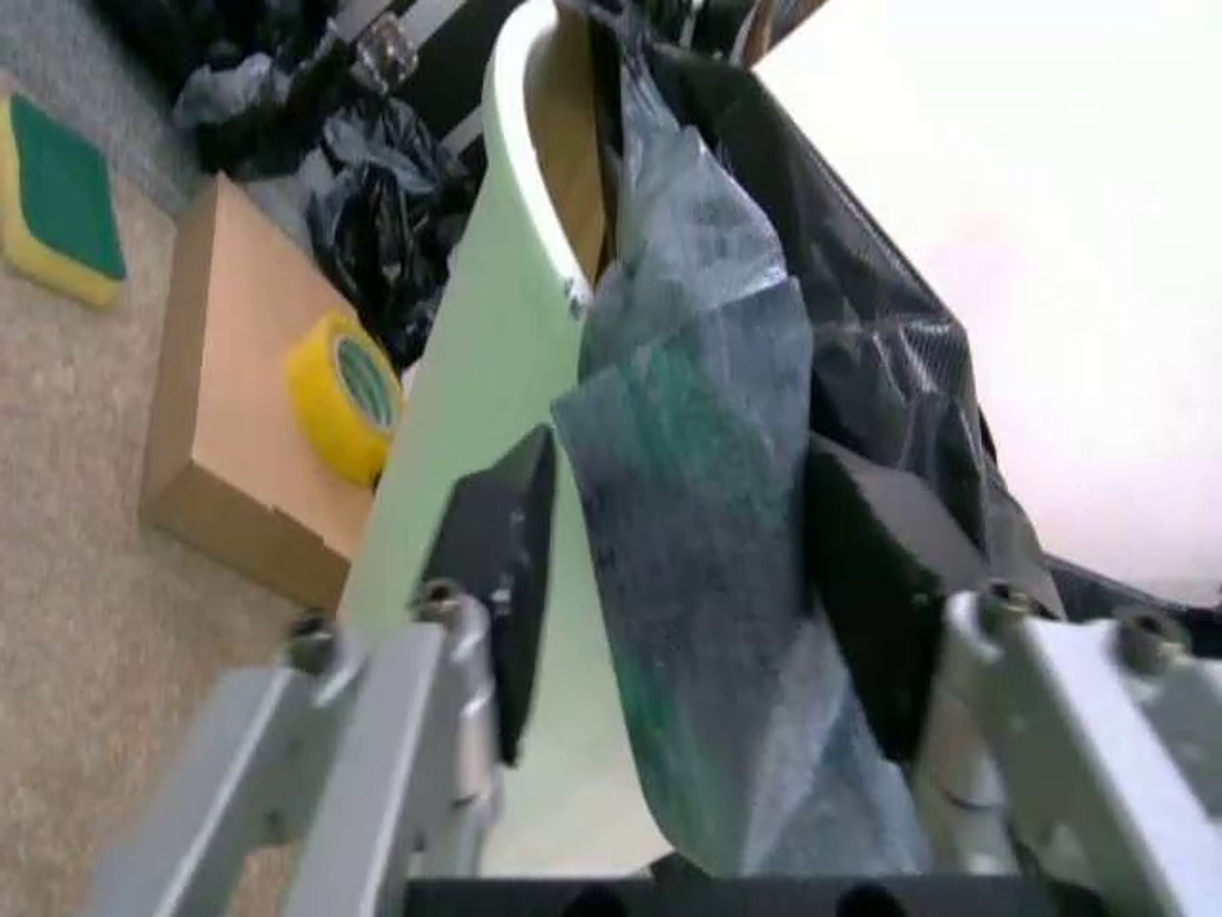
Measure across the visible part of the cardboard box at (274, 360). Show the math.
Actual span ≈ 29.6 cm
Endpoints: (245, 572), (291, 245)
Span in the image = √((291 − 245)² + (572 − 245)²) = 330 px
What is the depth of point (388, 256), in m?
0.882
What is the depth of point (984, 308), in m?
0.496
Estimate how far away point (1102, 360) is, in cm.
44.3
